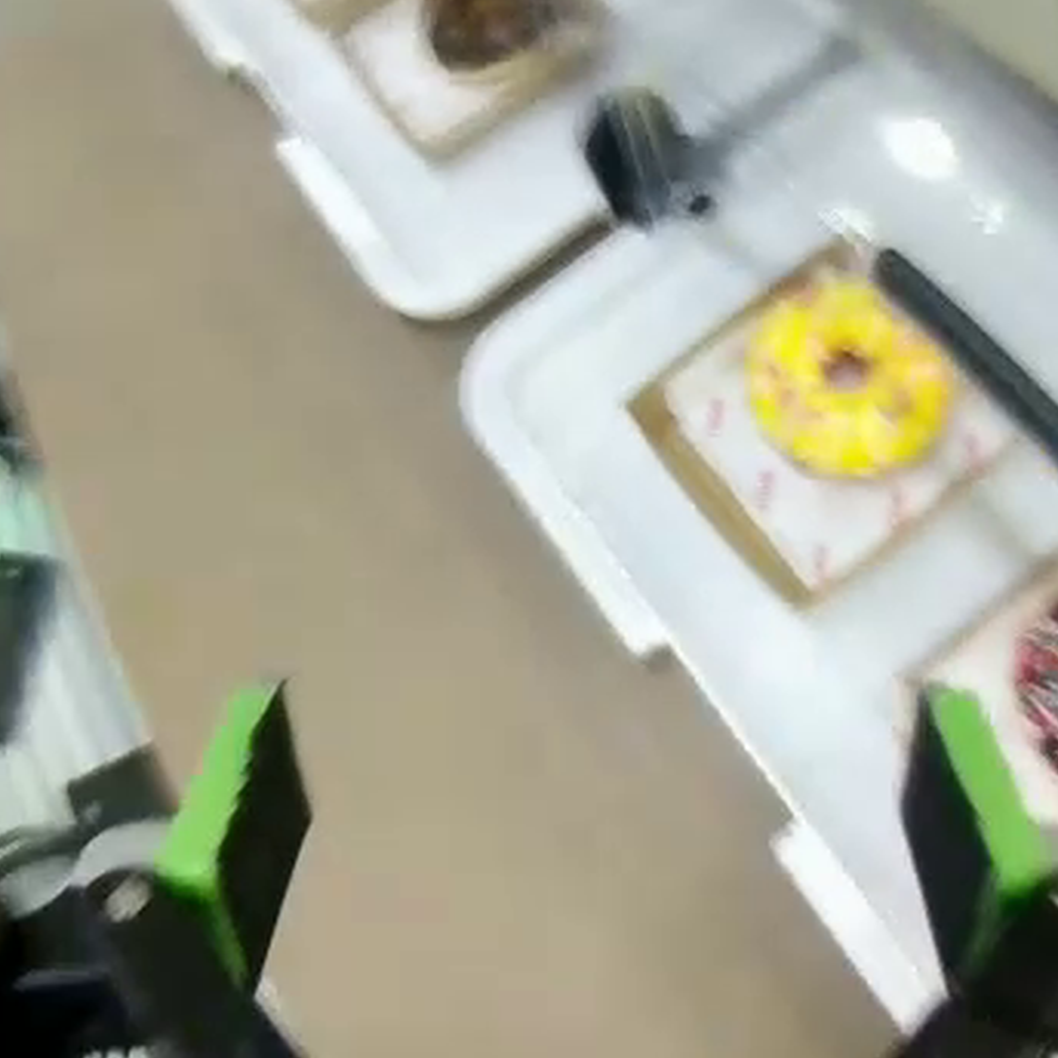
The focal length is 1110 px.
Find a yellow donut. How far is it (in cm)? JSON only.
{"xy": [850, 389], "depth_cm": 48.5}
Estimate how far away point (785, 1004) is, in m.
0.413
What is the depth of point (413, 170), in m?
0.640
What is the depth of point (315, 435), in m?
0.598
